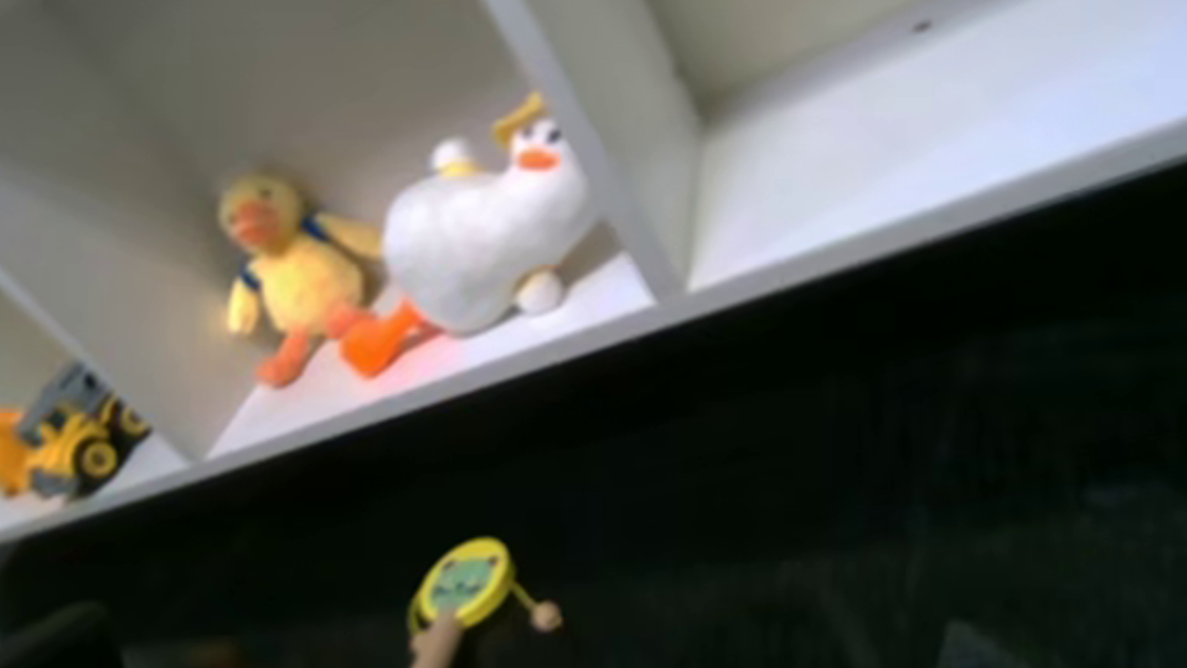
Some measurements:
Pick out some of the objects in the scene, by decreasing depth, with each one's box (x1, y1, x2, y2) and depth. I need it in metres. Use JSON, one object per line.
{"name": "yellow toy truck", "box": [19, 364, 151, 496], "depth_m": 0.527}
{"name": "yellow plush duck", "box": [220, 174, 383, 387], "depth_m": 0.470}
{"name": "white shelf", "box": [209, 248, 654, 469], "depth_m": 0.420}
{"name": "white plush duck", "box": [343, 95, 596, 376], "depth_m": 0.342}

